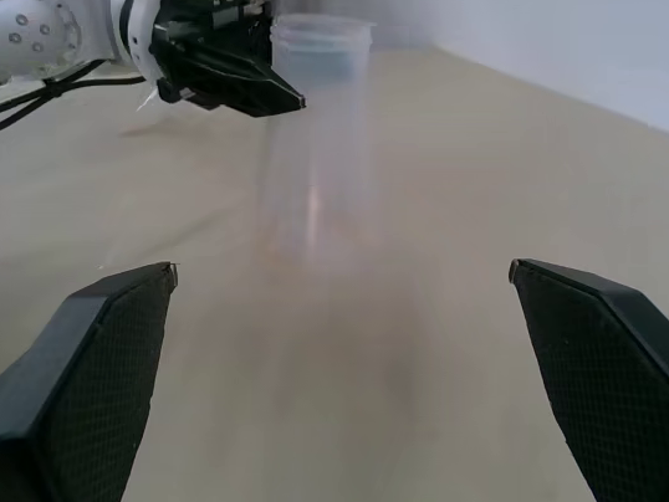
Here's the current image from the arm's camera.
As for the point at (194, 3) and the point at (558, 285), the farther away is the point at (194, 3).
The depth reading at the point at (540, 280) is 9 centimeters.
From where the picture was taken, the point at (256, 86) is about 26 centimeters away.
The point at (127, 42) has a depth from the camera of 28 centimeters.
